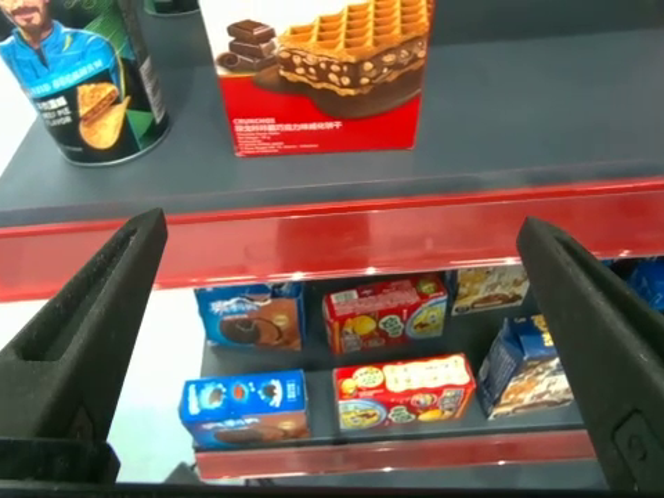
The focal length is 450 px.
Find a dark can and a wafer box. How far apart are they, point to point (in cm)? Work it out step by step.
Dark can: pixel (71, 47), depth: about 18.8 cm
Wafer box: pixel (320, 60), depth: about 19.4 cm
Gap in the image plane: about 10.5 cm
Depth gap = 19.4 - 18.8 = 0.6 cm
Total distance = sqrt(gap in the image plane^2 + depth gap^2) = sqrt(10.5^2 + 0.6^2) = 10.5 cm
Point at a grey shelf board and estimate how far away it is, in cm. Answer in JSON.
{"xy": [580, 97], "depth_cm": 25.6}
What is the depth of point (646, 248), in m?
0.23
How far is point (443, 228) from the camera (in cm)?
21.6
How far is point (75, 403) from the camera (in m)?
0.08
